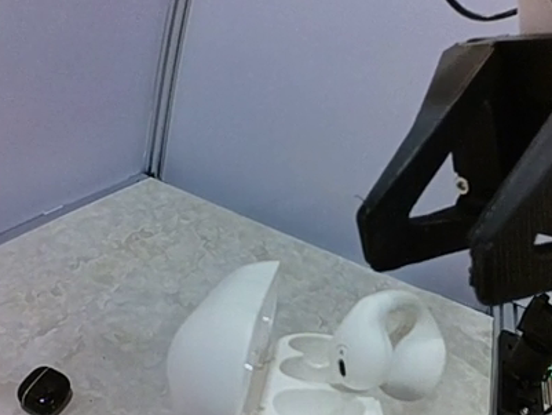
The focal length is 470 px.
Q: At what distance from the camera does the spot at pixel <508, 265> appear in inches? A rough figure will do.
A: About 3in.
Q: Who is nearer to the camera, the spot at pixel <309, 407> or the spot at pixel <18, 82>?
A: Closer: the spot at pixel <309, 407>
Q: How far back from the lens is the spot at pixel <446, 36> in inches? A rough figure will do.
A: Somewhere near 27in.
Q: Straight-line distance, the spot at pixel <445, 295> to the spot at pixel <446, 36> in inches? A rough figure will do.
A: approx 18in
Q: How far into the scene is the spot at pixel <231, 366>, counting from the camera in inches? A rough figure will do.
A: The spot at pixel <231, 366> sits about 3in away.
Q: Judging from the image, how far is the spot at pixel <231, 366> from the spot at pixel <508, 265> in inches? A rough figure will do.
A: Just about 2in.
